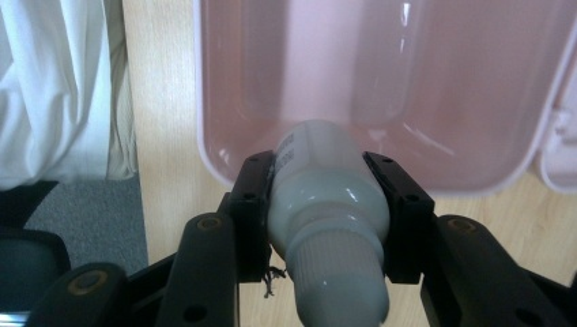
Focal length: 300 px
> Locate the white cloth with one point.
x=55, y=89
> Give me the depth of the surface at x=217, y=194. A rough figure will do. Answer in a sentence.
The surface at x=217, y=194 lies at roughly 0.28 metres from the camera.
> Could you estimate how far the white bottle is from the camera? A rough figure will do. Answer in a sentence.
The distance between the camera and the white bottle comes out to 0.07 metres.
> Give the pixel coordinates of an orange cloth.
This image doesn't seem to have an orange cloth in it.
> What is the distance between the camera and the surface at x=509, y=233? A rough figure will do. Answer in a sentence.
The range from the camera to the surface at x=509, y=233 is 0.31 metres.
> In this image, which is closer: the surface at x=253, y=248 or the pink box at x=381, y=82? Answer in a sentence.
Between the surface at x=253, y=248 and the pink box at x=381, y=82, the one more in the foreground is the surface at x=253, y=248.
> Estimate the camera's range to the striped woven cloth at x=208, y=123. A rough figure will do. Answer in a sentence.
No striped woven cloth in view, so I can't say.
